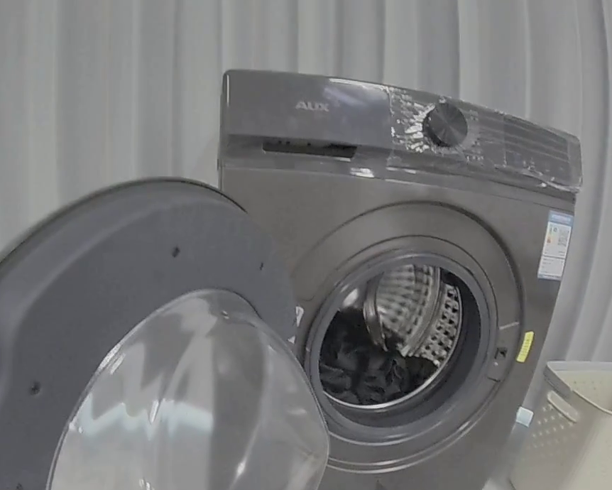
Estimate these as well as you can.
<question>What is the distance between the camera and point <14, 133>? Report lengths in centimeters.</question>
<answer>The depth is 71.1 cm.</answer>
<question>Estimate how far the open door at <108, 413> lies from point <230, 50> in the physical scene. Report lengths in centimeters.</question>
<answer>I get 85.5 cm.</answer>
<question>what depth is the open door at <108, 413> at
Report lengths in centimeters.</question>
<answer>It's roughly 18.1 cm from the lens.</answer>
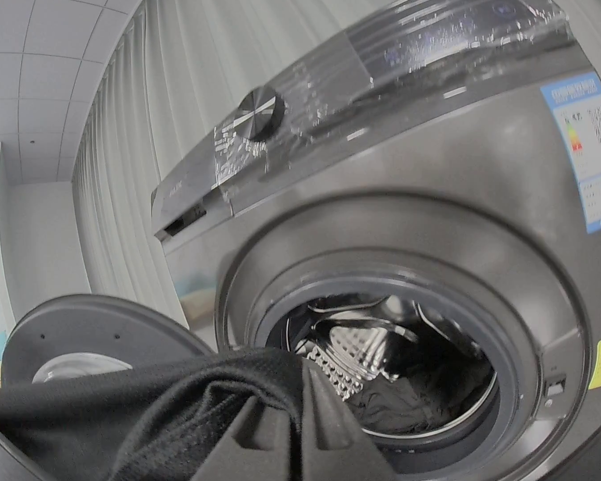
<question>What is the distance between the camera and point <459, 142>? Report lengths in centimeters.</question>
<answer>The depth is 13.8 cm.</answer>
<question>Estimate how far point <482, 111> lies from point <310, 335> in the physical scene. Report lengths in centimeters.</question>
<answer>I get 58.5 cm.</answer>
<question>what depth is point <363, 223> at
Report lengths in centimeters.</question>
<answer>It's roughly 19.4 cm from the lens.</answer>
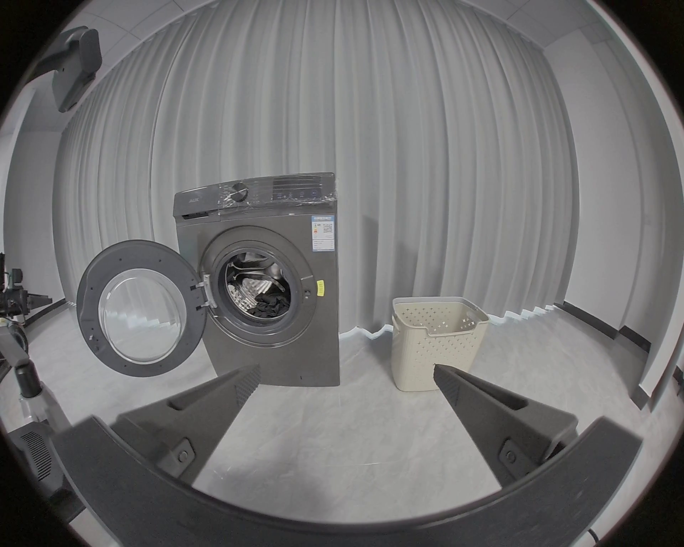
<question>What is the distance between the camera and point <425, 203>? Report lengths in centimeters.</question>
<answer>The depth is 91.2 cm.</answer>
<question>Estimate how far the beige perforated plastic laundry basket at <437, 349> lies from the dark grey front-loading washing machine at <285, 355> in the physical scene. Report lengths in centimeters.</question>
<answer>I get 58.0 cm.</answer>
<question>what depth is point <188, 239> at
Report lengths in centimeters.</question>
<answer>It's roughly 53.9 cm from the lens.</answer>
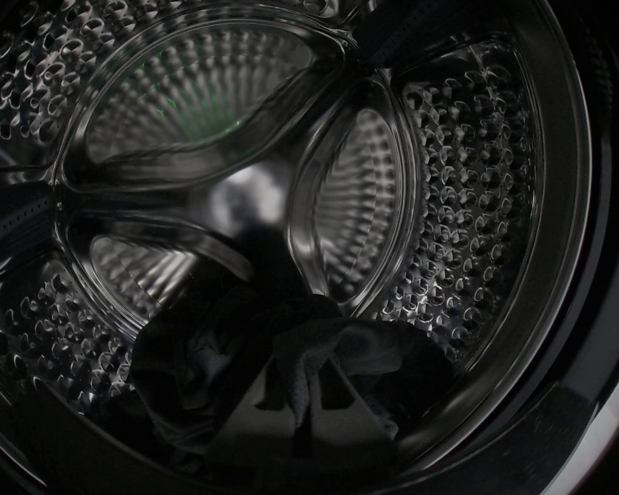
<question>What is the distance between the camera and point <379, 113>? Report lengths in centimeters.</question>
<answer>The depth is 21.0 cm.</answer>
<question>Estimate how far point <448, 246> lies from point <379, 113> in the physical scene. Report lengths in centimeters.</question>
<answer>I get 20.2 cm.</answer>
<question>what depth is point <448, 246> at
Report lengths in centimeters.</question>
<answer>It's roughly 21.6 cm from the lens.</answer>
